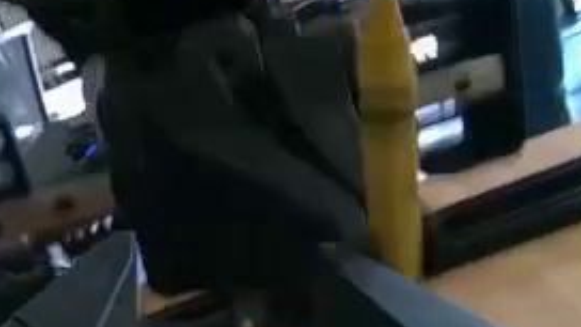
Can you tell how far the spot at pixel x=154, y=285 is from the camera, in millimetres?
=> Somewhere near 180 millimetres.
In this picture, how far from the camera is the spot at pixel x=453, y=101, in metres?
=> The spot at pixel x=453, y=101 sits about 0.22 metres away.
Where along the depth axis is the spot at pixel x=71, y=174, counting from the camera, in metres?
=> 0.18 metres or so.
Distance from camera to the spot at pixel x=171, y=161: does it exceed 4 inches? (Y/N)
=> Y
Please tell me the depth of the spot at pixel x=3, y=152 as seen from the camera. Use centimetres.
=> Its depth is about 18 centimetres.
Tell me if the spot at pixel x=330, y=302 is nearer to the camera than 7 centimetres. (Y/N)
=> N
